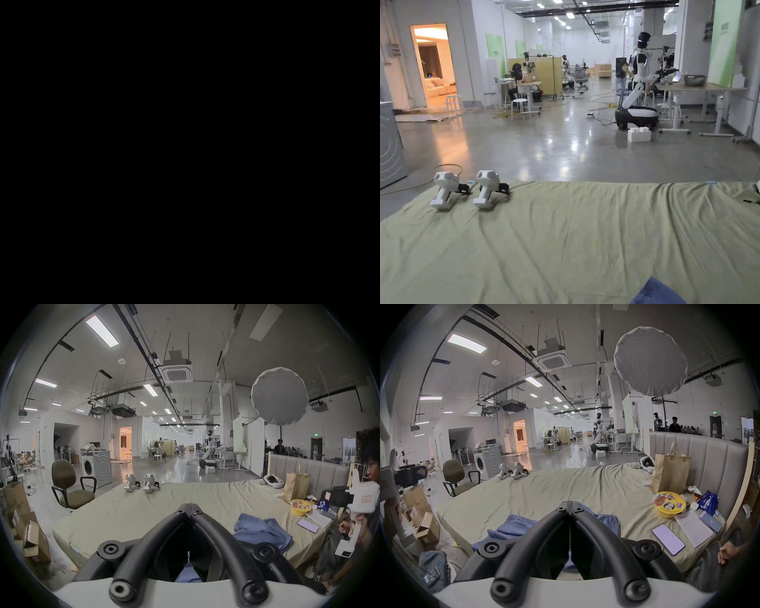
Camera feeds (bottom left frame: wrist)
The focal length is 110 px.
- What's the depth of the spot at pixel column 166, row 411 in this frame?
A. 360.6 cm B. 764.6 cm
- B
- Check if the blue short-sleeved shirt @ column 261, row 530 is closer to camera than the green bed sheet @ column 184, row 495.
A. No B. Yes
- B
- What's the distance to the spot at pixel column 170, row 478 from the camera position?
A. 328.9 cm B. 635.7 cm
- A
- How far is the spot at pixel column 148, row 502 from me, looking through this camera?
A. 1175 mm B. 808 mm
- B
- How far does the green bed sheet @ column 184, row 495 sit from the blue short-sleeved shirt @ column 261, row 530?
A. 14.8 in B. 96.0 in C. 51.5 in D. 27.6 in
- D
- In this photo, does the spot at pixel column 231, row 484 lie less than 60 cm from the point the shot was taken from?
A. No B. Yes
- A
